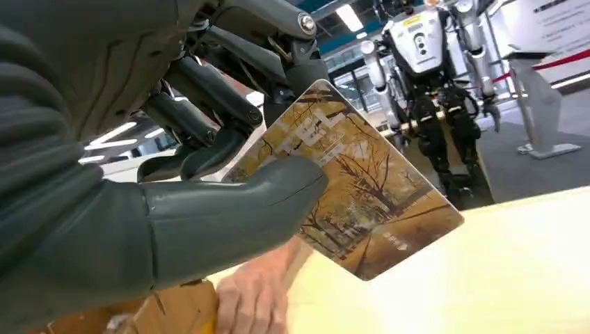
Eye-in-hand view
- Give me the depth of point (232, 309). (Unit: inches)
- 10.6 in
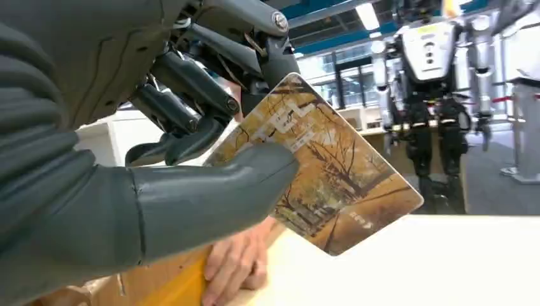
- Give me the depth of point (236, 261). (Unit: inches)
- 11.4 in
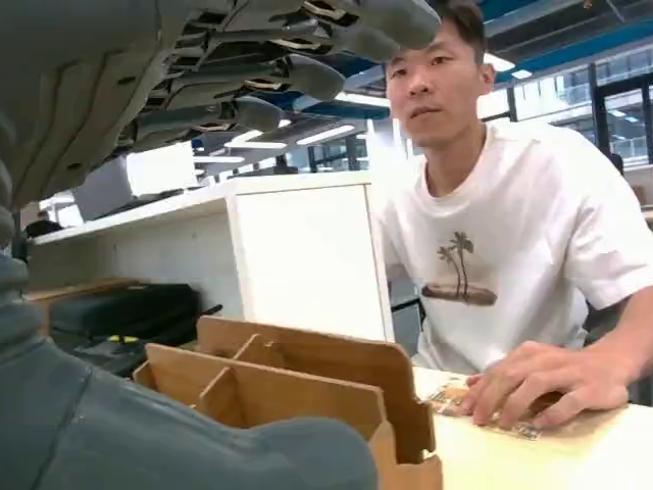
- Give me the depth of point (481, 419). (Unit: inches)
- 14.4 in
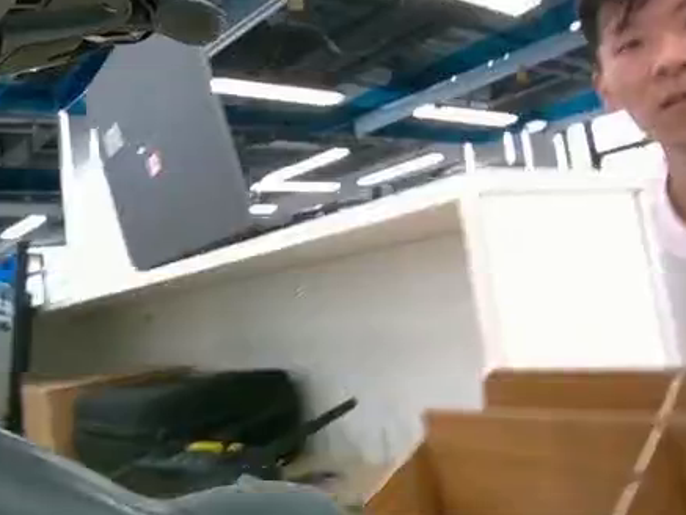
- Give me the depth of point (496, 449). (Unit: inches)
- 10.2 in
